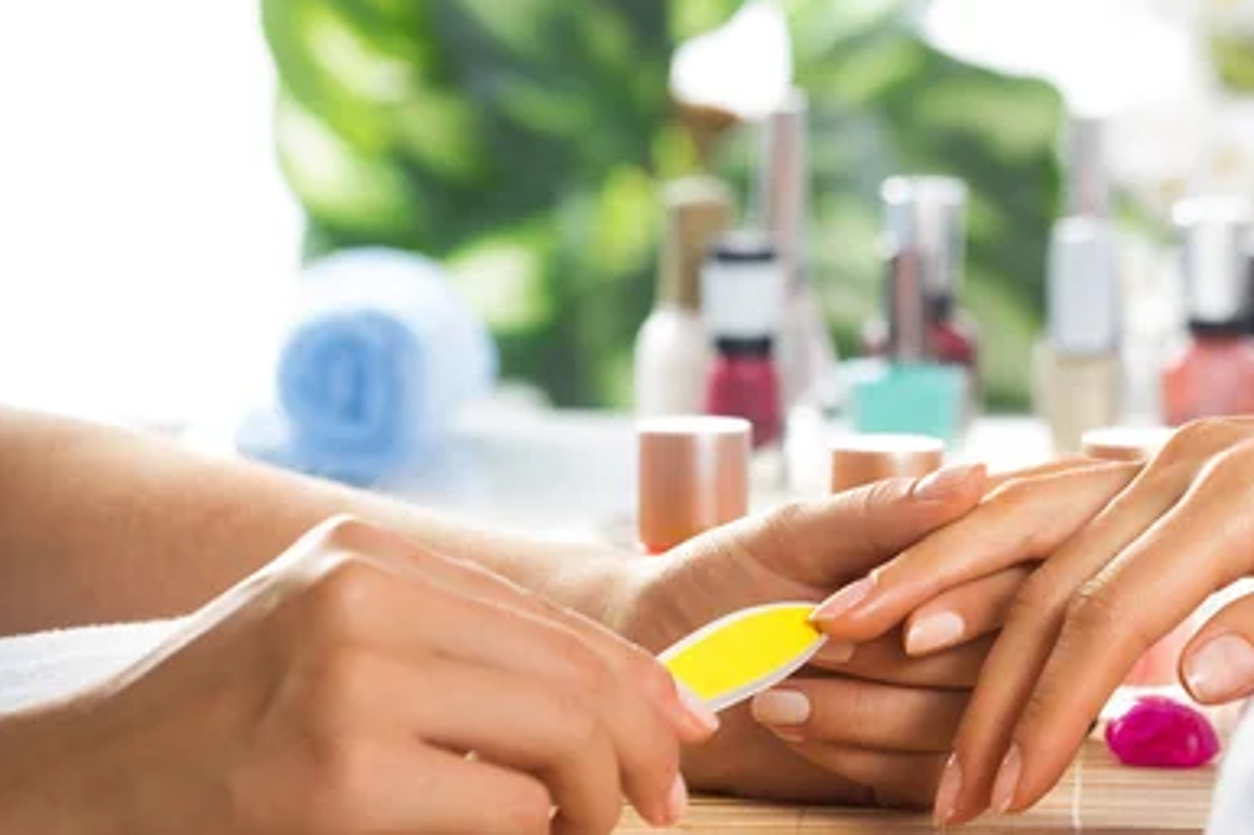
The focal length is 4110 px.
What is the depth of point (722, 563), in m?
0.889
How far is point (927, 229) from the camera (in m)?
1.276
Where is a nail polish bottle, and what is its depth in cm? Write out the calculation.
Pixel: (794, 258)
Endpoints: (784, 99), (810, 404)
Size in pixels = sqrt((810 - 784)**2 + (404 - 99)**2) = 306 px
Actual size ~ 9.9 cm
Depth = focal length * actual size / size in pixels = 4110 * 9.9 / 306 = 133.0 cm
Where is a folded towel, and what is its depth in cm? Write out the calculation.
Pixel: (371, 368)
Endpoints: (300, 469), (440, 271)
Size in pixels = sqrt((440 - 300)**2 + (469 - 271)**2) = 242 px
Actual size ~ 7.4 cm
Depth = focal length * actual size / size in pixels = 4110 * 7.4 / 242 = 125.7 cm
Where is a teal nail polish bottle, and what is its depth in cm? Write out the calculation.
Pixel: (908, 368)
Endpoints: (901, 245), (911, 433)
Size in pixels = sqrt((911 - 901)**2 + (433 - 245)**2) = 188 px
Actual size ~ 5.8 cm
Depth = focal length * actual size / size in pixels = 4110 * 5.8 / 188 = 126.8 cm
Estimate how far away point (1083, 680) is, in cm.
83.2
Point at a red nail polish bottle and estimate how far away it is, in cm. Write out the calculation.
Pixel: (1216, 320)
Endpoints: (1213, 199), (1219, 414)
Size in pixels = sqrt((1219 - 1213)**2 + (414 - 199)**2) = 215 px
Actual size ~ 6.5 cm
Depth = focal length * actual size / size in pixels = 4110 * 6.5 / 215 = 124.3 cm
